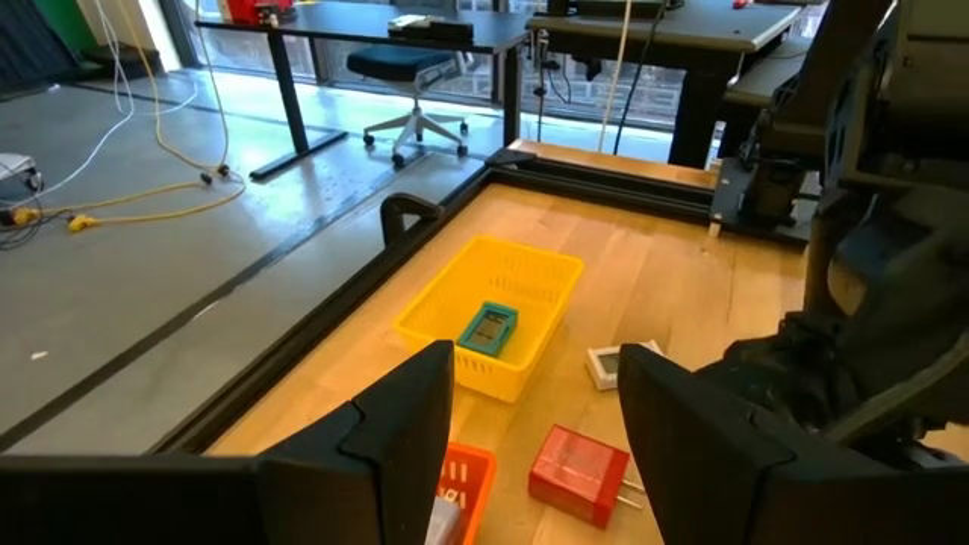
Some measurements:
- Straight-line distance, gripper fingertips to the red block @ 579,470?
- about 238 mm
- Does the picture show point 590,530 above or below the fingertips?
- below
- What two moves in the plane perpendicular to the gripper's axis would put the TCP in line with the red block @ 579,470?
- right: 48 mm, then down: 170 mm
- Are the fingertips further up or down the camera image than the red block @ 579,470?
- up
